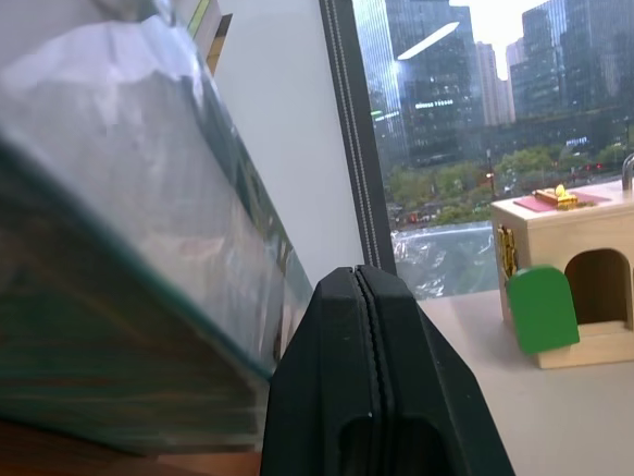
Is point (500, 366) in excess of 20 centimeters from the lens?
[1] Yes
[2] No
[1] Yes
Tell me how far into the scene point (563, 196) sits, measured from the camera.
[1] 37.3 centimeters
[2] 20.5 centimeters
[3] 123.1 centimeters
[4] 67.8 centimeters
[1] 37.3 centimeters
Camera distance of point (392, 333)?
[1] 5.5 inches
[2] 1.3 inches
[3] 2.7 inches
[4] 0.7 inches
[3] 2.7 inches
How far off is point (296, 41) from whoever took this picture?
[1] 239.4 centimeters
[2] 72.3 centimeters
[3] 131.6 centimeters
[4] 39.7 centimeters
[2] 72.3 centimeters
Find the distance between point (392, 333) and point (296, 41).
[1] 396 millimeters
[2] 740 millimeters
[2] 740 millimeters
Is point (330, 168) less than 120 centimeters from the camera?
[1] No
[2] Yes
[2] Yes
